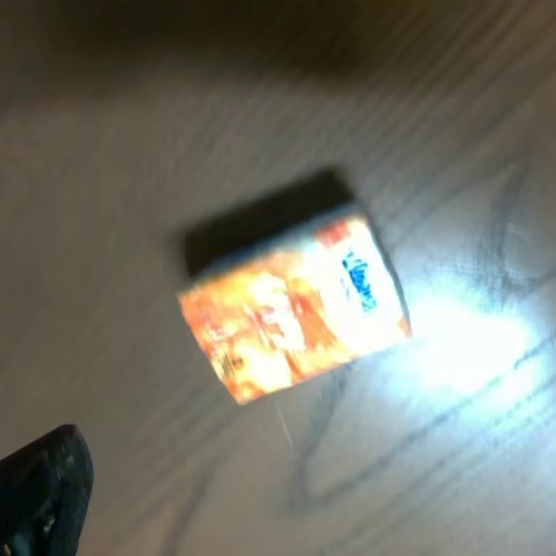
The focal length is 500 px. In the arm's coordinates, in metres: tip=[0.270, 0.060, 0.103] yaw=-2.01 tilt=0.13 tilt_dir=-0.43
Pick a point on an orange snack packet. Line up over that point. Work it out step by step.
Orange snack packet: at (297, 311)
Spot straight below the gripper: (330, 301)
Error right in the image ≈ -0.011 m
Error up in the image ≈ -0.004 m
Image right, in the arm's axes = (cos(yaw), sin(yaw)) = (cos(-2.01), sin(-2.01)) = (-0.425, -0.905)
Image up, in the arm's axes = (-sin(yaw), cos(yaw)) = (0.905, -0.425)
Move = error right × image right + error up × image up = -0.011 × (-0.425, -0.905) + (-0.004) × (0.905, -0.425) = (0.001, 0.012) m
New position = tip + move = (0.270, 0.060) + (0.001, 0.012) = (0.271, 0.072) m
Distance to move = √(0.001² + 0.012²) = 0.012 m
Lined up to begin with (within 0.02 m)? 0.012 < 0.02, so yes
